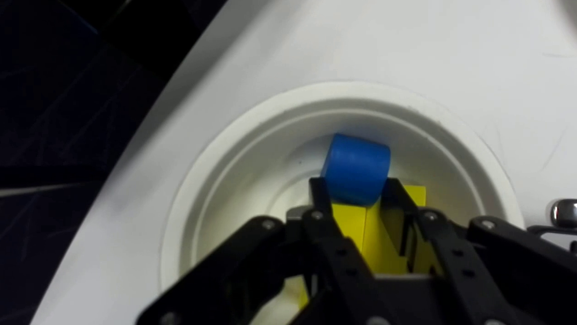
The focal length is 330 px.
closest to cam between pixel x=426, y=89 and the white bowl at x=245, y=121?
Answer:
The white bowl at x=245, y=121
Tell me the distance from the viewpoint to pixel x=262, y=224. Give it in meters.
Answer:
0.118 meters
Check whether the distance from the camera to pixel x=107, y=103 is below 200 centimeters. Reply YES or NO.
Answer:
YES
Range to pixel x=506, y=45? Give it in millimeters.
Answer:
199 millimeters
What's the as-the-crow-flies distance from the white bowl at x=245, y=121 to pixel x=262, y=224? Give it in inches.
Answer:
1.9 inches
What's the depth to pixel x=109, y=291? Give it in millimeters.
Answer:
184 millimeters
